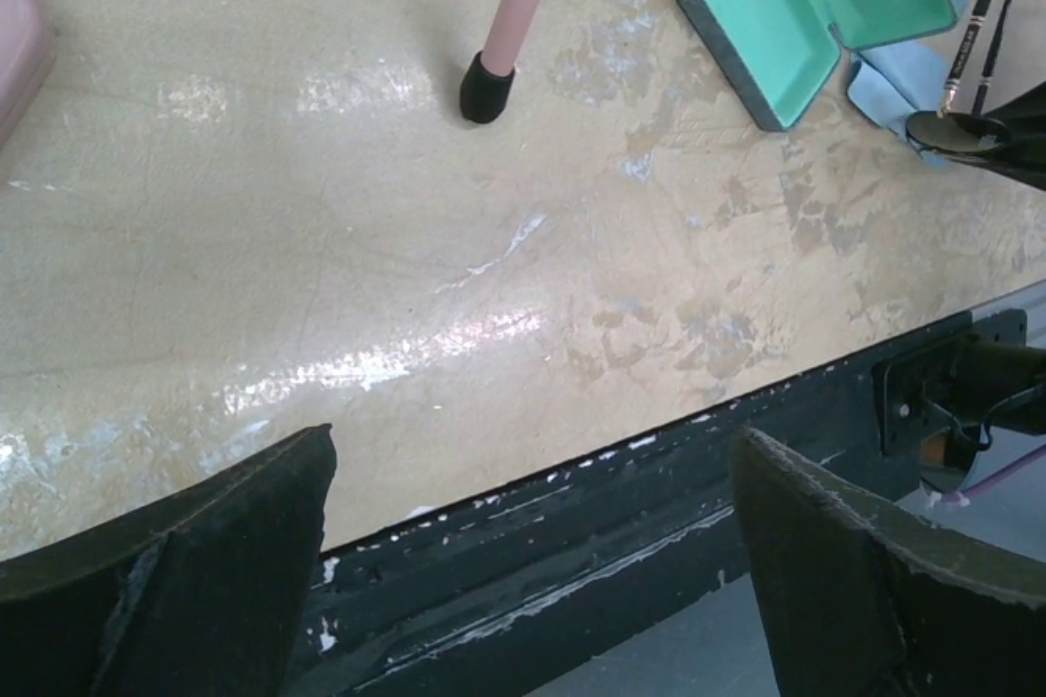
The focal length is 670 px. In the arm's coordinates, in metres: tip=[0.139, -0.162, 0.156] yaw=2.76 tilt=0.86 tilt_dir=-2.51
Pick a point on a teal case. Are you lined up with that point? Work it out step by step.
Teal case: at (779, 2)
Going straight down, the gripper lands at: (350, 341)
Gap right in the image ≈ 0.233 m
Gap up in the image ≈ 0.171 m
Image right, in the arm's axes = (cos(yaw), sin(yaw)) = (cos(2.76), sin(2.76)) = (-0.928, 0.372)
Image up, in the arm's axes = (-sin(yaw), cos(yaw)) = (-0.372, -0.928)
Move = gap right × image right + gap up × image up = 0.233 × (-0.928, 0.372) + 0.171 × (-0.372, -0.928) = (-0.280, -0.072) m
New position = tip + move = (0.139, -0.162) + (-0.280, -0.072) = (-0.141, -0.234) m
Length of the move = √((-0.280)² + (-0.072)²) = 0.289 m
Lined up (within 0.02 m)? 0.289 ≥ 0.02, so no
